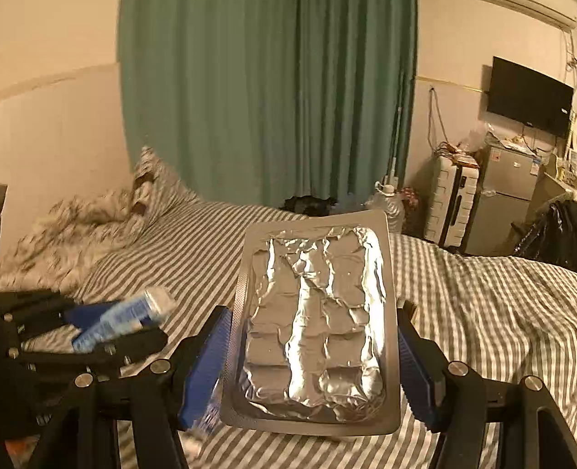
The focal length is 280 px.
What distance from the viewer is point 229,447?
283 millimetres

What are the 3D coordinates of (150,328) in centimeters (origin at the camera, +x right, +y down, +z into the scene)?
(-9.0, 6.0, 16.0)

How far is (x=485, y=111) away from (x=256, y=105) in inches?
64.06

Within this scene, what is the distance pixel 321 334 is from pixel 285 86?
2158 millimetres

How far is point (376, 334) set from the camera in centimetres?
9.9

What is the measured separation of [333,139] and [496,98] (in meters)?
1.369

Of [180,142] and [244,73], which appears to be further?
[244,73]

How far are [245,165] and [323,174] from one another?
3.099ft

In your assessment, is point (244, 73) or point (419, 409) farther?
point (244, 73)

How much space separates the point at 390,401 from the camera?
8.7cm

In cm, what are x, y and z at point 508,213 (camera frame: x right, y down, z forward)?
(144.9, -14.9, 144.8)

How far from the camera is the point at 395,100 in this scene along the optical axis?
1.889m

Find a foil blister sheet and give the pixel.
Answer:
(317, 324)

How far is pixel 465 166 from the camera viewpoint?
57.30 inches

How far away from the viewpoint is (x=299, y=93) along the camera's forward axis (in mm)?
2074

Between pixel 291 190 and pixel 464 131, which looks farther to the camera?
pixel 291 190

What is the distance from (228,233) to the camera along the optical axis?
0.722 meters

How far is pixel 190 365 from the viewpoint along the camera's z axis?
0.077 m
